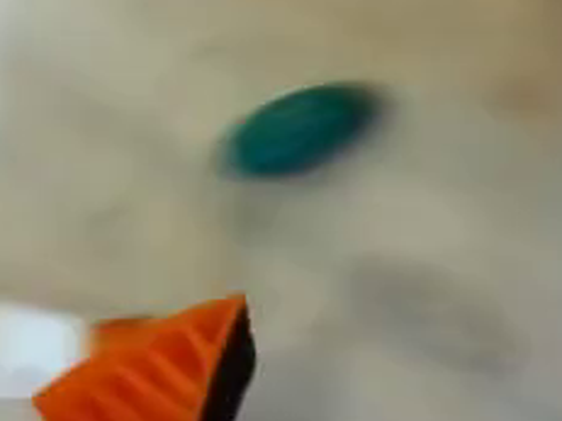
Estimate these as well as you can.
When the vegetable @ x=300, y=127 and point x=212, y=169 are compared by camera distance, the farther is point x=212, y=169.
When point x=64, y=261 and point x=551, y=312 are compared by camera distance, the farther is point x=64, y=261.
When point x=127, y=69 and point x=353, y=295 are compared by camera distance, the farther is point x=127, y=69.
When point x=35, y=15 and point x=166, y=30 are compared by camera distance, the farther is point x=35, y=15.
